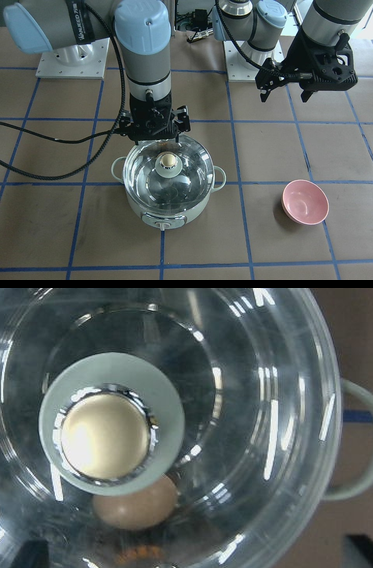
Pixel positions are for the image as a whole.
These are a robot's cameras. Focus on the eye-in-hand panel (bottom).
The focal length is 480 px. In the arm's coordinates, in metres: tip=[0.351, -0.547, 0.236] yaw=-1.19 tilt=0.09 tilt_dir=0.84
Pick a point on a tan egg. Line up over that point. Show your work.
Tan egg: at (136, 503)
Spot straight below the gripper: (183, 448)
Error right in the image ≈ -0.033 m
Error up in the image ≈ -0.031 m
Image right, in the arm's axes = (cos(yaw), sin(yaw)) = (cos(-1.19), sin(-1.19)) = (0.372, -0.928)
Image up, in the arm's axes = (-sin(yaw), cos(yaw)) = (0.928, 0.372)
Move = error right × image right + error up × image up = -0.033 × (0.372, -0.928) + (-0.031) × (0.928, 0.372) = (-0.041, 0.019) m
Target = tip + move = (0.351, -0.547) + (-0.041, 0.019) = (0.310, -0.528) m
Length of the move = √((-0.041)² + 0.019²) = 0.045 m
Lined up already (within 0.02 m)? 0.045 ≥ 0.02, so no
